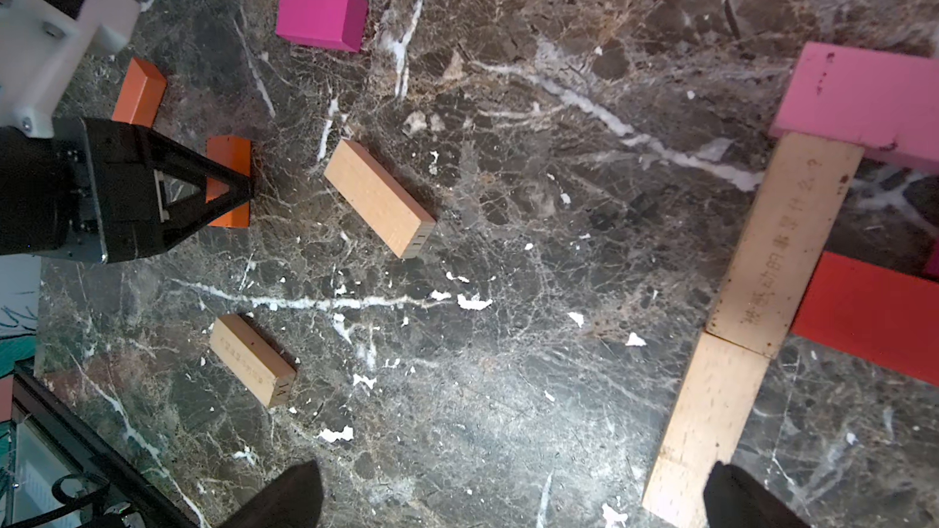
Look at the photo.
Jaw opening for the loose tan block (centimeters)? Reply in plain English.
The width of the loose tan block is 2.9 centimetres.
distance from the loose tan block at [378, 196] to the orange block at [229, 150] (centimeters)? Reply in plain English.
Measured in 3D, the distance from the loose tan block to the orange block at [229, 150] is 14.1 centimetres.
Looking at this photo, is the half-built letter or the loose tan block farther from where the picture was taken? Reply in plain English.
Of the half-built letter and the loose tan block, the more distant from the viewpoint is the loose tan block.
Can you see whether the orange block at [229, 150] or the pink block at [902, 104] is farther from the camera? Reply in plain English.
In terms of distance to the camera, between the orange block at [229, 150] and the pink block at [902, 104] the larger belongs to the orange block.
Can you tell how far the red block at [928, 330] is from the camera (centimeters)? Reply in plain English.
The red block at [928, 330] lies at roughly 12.7 centimetres from the camera.
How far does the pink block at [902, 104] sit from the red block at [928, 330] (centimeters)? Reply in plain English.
The direct distance between the red block at [928, 330] and the pink block at [902, 104] works out to 6.9 centimetres.
